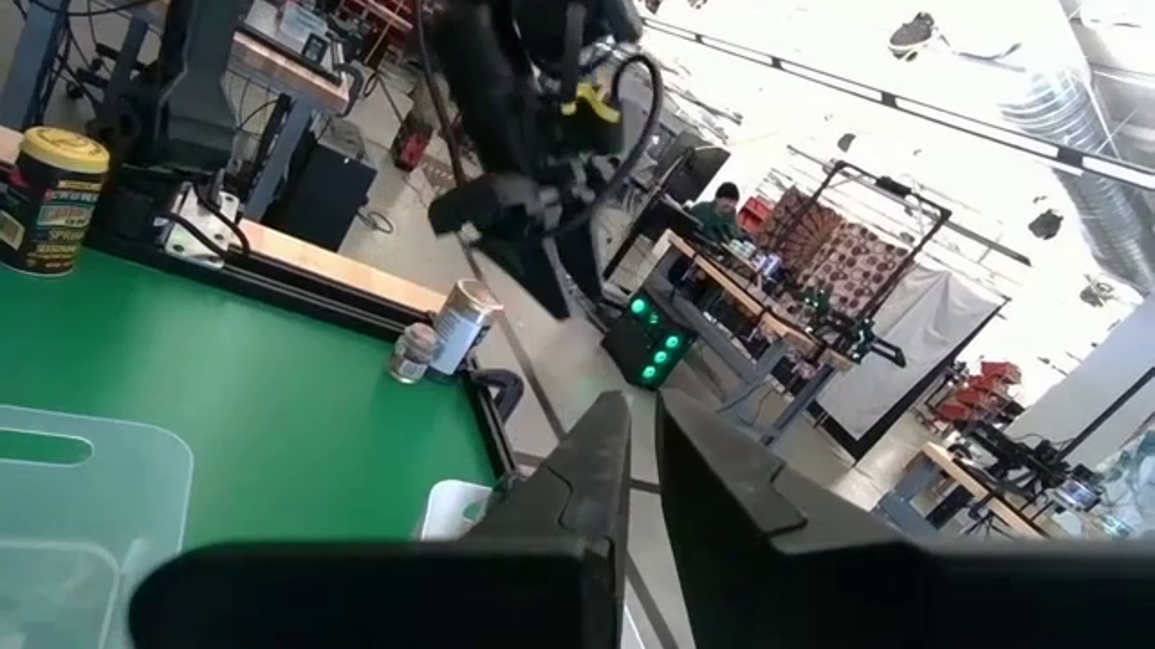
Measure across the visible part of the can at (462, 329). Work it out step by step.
True size ≈ 5.2 cm
Opposite edges: (439, 314), (478, 340)
Apparent size = √((478 - 439)² + (340 - 314)²) = 47 px
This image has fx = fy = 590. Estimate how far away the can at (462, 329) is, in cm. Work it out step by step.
Depth = focal length · true size / apparent size = 590 · 5.2 / 47 = 65.3 cm
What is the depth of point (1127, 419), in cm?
337.9
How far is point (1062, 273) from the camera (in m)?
4.11
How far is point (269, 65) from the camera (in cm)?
162.9
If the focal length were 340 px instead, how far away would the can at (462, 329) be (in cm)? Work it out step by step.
Depth = focal length · true size / apparent size = 340 · 5.2 / 47 = 37.6 cm
